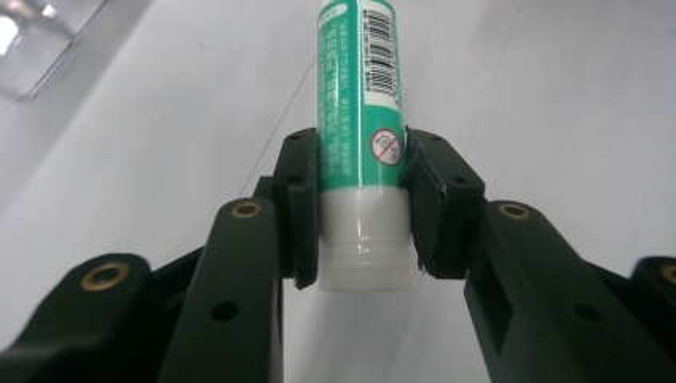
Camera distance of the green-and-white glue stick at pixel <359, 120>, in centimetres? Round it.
8 cm.

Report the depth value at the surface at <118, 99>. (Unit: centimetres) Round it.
18 cm.

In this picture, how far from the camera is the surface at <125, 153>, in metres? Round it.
0.17 m.

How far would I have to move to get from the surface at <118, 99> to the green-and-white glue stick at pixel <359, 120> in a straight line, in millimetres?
152 mm.

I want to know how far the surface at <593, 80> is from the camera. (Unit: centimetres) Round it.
19 cm.

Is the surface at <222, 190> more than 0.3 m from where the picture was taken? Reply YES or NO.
NO.

